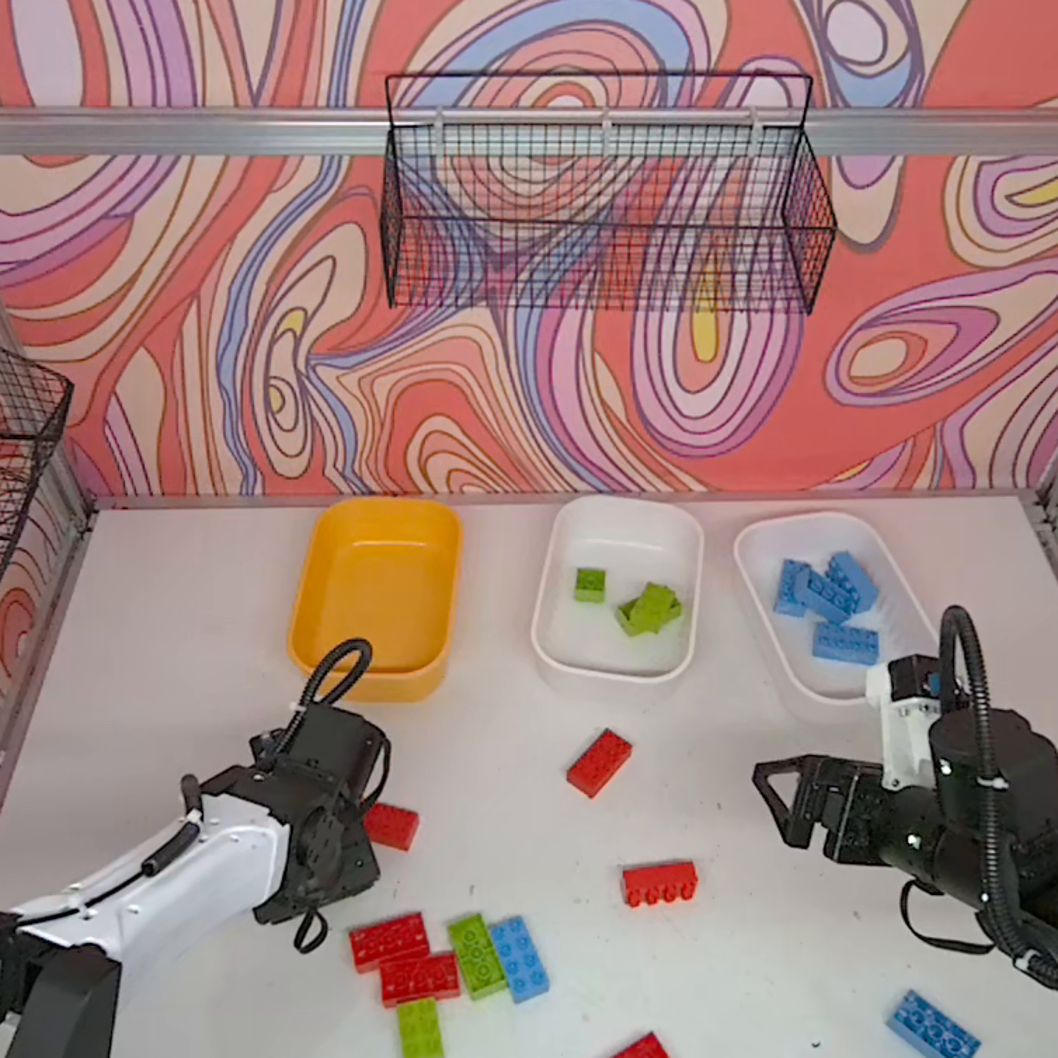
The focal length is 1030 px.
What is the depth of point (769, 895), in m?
0.919
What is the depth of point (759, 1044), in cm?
83.7
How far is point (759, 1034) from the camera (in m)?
0.840
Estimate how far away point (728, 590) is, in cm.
111.0
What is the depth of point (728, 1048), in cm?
83.4
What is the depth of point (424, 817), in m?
0.982
